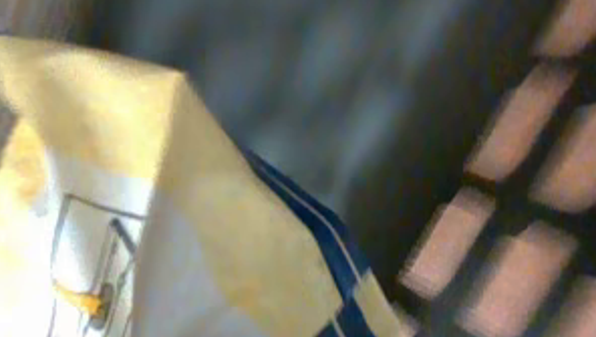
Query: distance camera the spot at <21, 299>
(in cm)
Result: 13.5 centimeters
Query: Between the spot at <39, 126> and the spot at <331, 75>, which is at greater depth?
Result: the spot at <331, 75>
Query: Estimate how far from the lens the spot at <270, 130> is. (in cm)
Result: 17.2 centimeters
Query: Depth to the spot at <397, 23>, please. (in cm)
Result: 17.5 centimeters
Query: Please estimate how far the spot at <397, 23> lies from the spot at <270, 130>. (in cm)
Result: 4.2 centimeters
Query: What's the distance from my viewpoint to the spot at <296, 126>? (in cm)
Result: 17.4 centimeters
